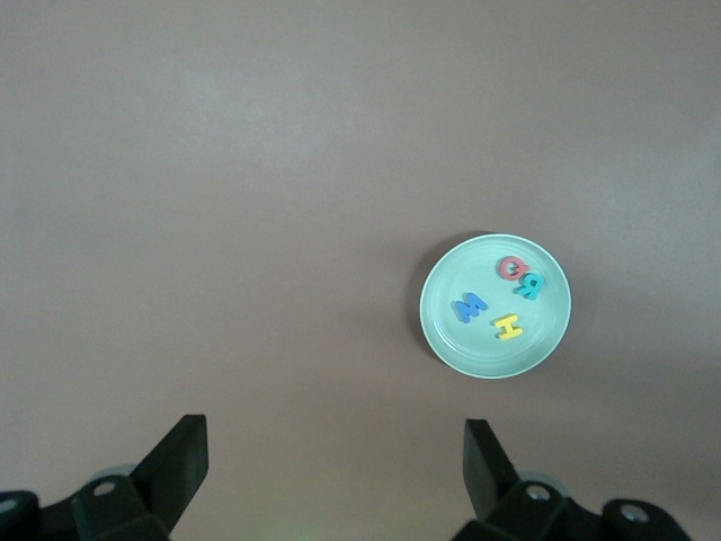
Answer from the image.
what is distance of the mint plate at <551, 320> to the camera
0.593 m.
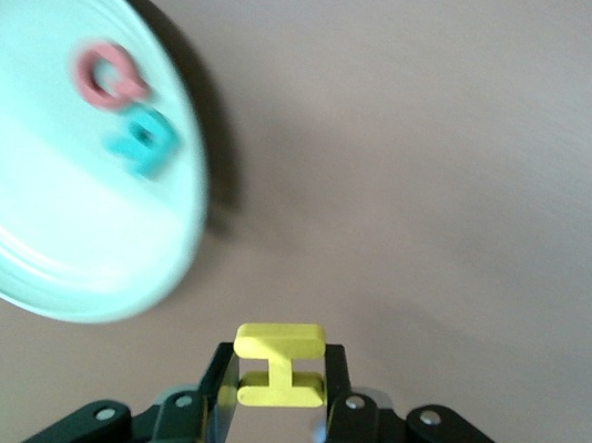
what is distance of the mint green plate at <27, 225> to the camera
0.266 m.
